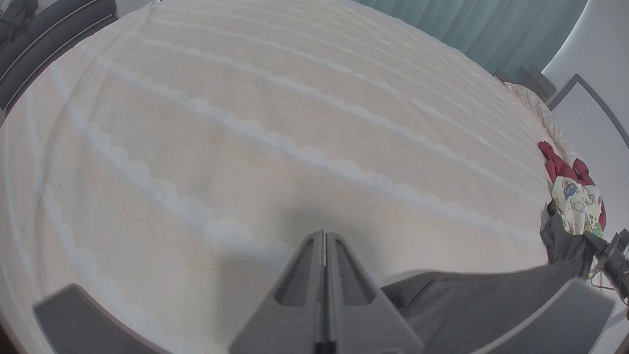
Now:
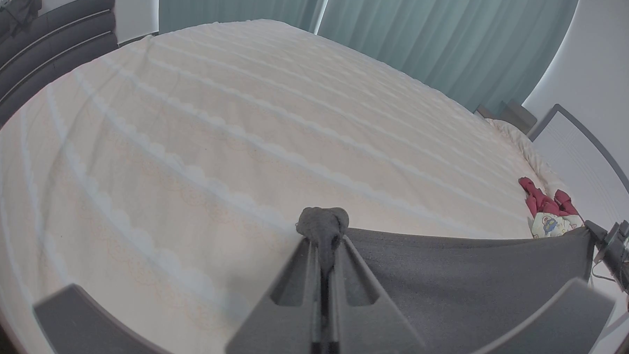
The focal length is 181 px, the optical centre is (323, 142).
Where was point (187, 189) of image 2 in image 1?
[190, 119]
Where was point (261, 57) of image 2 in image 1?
[267, 8]
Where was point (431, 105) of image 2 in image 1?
[448, 60]
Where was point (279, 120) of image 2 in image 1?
[290, 57]
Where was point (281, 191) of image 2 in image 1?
[292, 118]
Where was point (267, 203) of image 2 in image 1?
[277, 129]
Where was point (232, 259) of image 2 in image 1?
[236, 186]
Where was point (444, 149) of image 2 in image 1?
[464, 99]
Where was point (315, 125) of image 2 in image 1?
[328, 63]
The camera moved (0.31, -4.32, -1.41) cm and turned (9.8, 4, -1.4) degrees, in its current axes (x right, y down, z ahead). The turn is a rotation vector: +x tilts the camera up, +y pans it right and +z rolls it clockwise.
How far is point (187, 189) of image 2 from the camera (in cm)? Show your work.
In image 1: (190, 119)
Lens distortion: too large to triangulate
Depth ≈ 13.9 cm
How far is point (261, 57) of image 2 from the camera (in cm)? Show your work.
In image 1: (267, 8)
Lens distortion: too large to triangulate
Depth ≈ 41.1 cm
